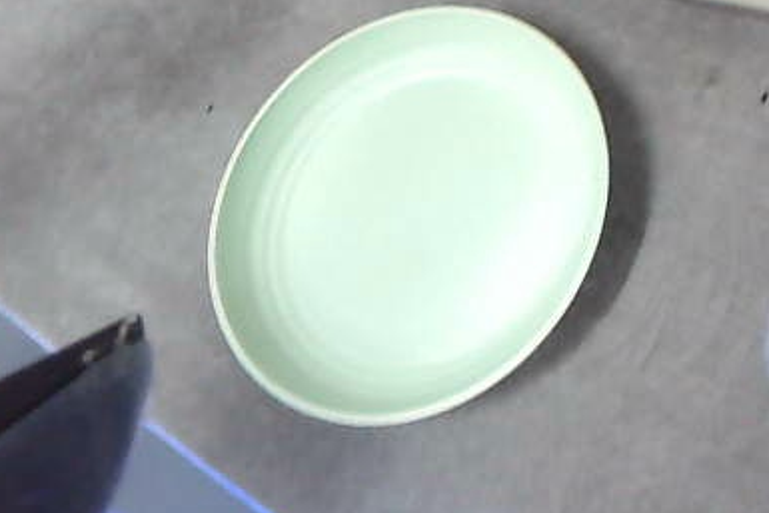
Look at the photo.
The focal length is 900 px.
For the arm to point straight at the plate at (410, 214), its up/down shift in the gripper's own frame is 10.2 cm down.
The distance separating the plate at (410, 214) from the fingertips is 29.1 cm.
